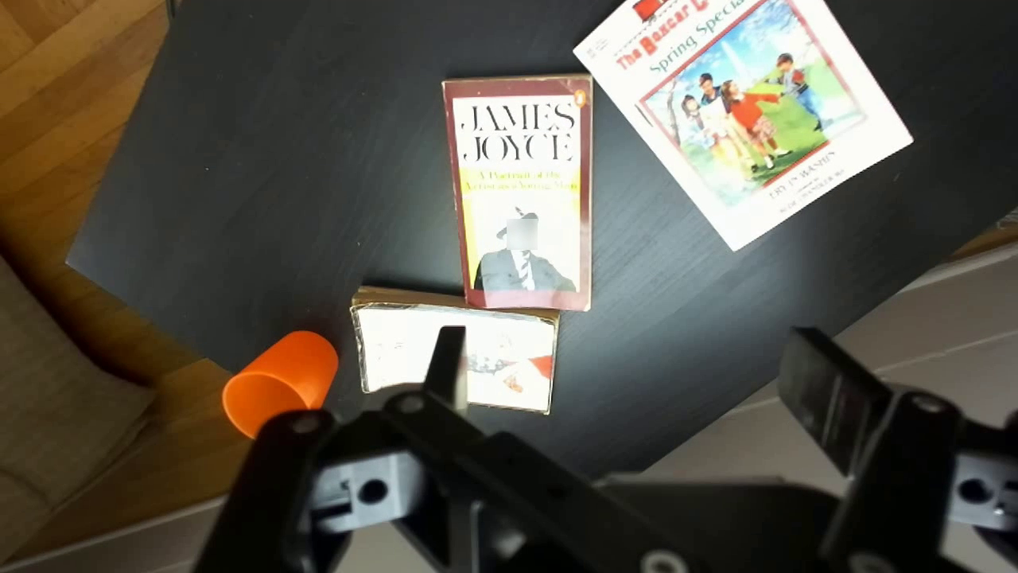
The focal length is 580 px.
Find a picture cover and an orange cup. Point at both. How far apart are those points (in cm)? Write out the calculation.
Picture cover: at (518, 118), depth ≈ 42.8 cm
Orange cup: at (277, 371), depth ≈ 47.7 cm
Offset in the image plane ≈ 27.5 cm
Depth offset = 47.7 - 42.8 = 4.9 cm
Straight-line distance = √(offset in the image plane² + depth offset²) = √(27.5² + 4.9²) = 27.9 cm
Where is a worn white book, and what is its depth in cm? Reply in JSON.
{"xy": [736, 80], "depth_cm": 39.2}
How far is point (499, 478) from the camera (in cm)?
8.7
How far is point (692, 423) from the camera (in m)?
0.540
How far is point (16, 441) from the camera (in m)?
0.975
